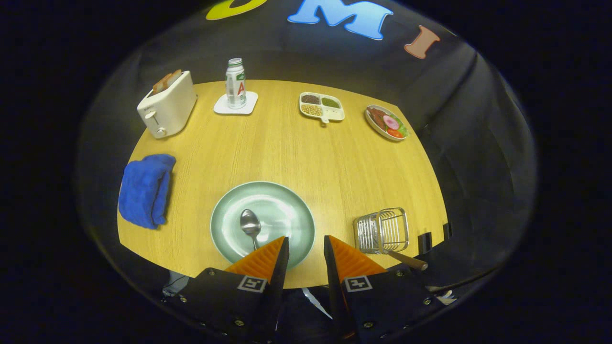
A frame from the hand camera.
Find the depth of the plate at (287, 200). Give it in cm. Approx. 30.2cm
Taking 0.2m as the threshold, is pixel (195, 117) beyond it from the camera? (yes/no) Yes
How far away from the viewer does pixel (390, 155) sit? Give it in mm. Approx. 490mm
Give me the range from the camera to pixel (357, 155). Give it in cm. Approx. 44.4cm
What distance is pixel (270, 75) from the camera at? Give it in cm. Approx. 50.3cm
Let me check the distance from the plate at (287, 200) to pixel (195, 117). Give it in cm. Approx. 42.1cm
